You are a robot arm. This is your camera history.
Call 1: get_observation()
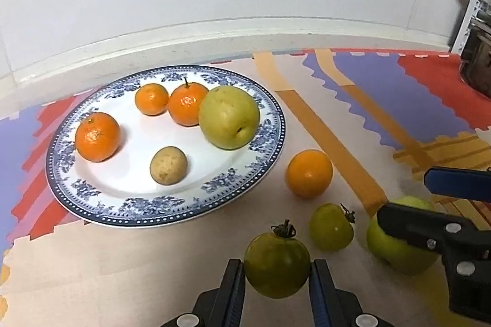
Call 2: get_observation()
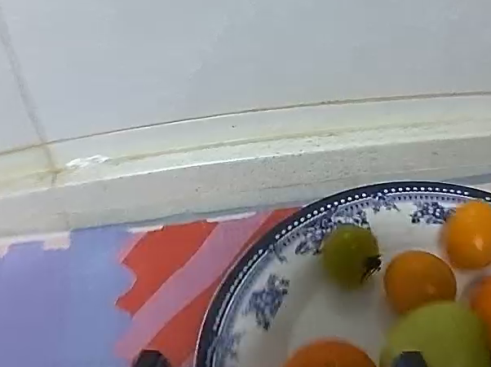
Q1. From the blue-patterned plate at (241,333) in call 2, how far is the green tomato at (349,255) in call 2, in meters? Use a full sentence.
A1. The green tomato at (349,255) in call 2 lies at a distance from the blue-patterned plate at (241,333) in call 2 of about 0.064 m.

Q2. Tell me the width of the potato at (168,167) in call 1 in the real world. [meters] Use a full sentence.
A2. The estimated width of the potato at (168,167) in call 1 is 0.028 m.

